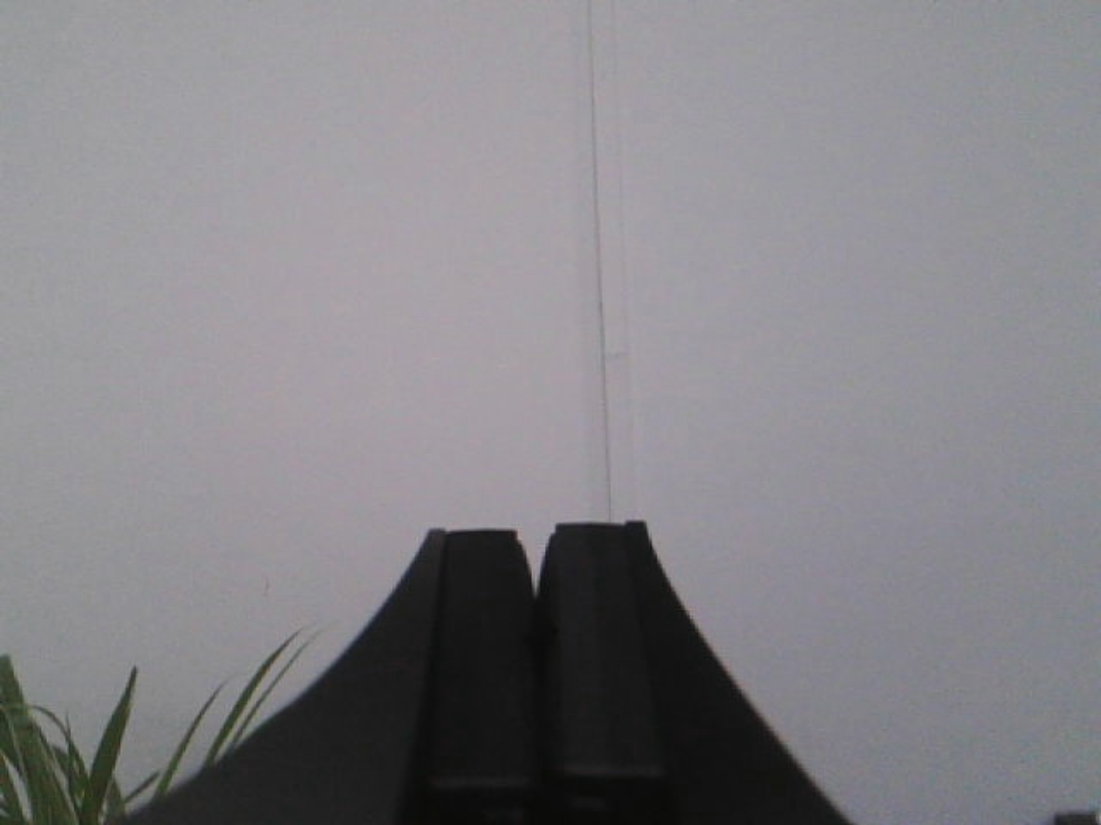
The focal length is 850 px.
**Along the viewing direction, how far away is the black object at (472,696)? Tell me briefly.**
Its depth is about 3.4 inches.

